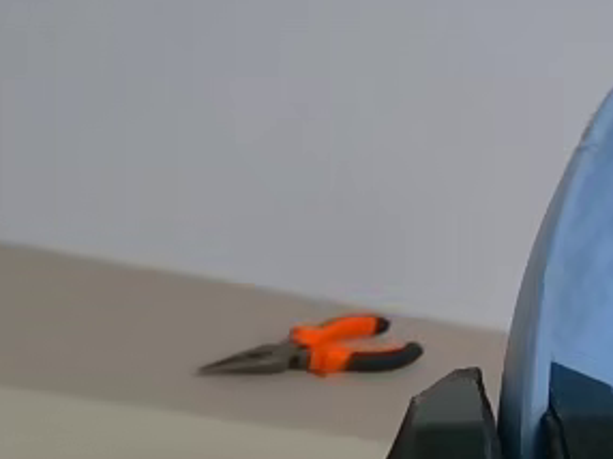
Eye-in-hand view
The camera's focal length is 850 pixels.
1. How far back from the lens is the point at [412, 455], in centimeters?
Looks like 7.2 cm.
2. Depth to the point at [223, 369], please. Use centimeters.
Its depth is about 51.2 cm.
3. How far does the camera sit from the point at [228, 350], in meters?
That's 0.545 m.
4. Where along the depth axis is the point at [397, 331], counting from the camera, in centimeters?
63.2 cm or so.
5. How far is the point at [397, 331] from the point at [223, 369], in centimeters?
roughly 16.8 cm
